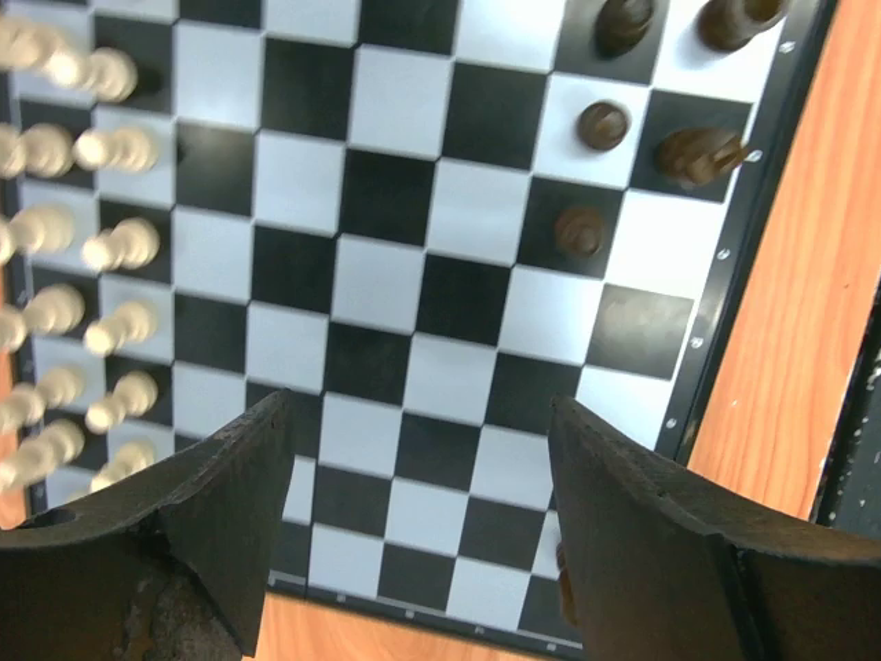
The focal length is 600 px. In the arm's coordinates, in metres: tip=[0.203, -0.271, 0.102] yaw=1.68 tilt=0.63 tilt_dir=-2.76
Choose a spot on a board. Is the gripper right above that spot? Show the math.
Board: pixel (370, 172)
Spot straight below the gripper: (462, 327)
Gap right in the image: about -0.033 m
Gap up in the image: about 0.055 m
Image right, in the arm's axes = (cos(yaw), sin(yaw)) = (cos(1.68), sin(1.68)) = (-0.109, 0.994)
Image up, in the arm's axes = (-sin(yaw), cos(yaw)) = (-0.994, -0.109)
Move = gap right * image right + gap up * image up = -0.033 * (-0.109, 0.994) + 0.055 * (-0.994, -0.109) = (-0.051, -0.039) m
Target = tip + move = (0.203, -0.271) + (-0.051, -0.039) = (0.152, -0.310) m
Distance to move = sqrt((-0.051)^2 + (-0.039)^2) = 0.064 m
Lined up (within 0.02 m)? 0.064 >= 0.02, so no
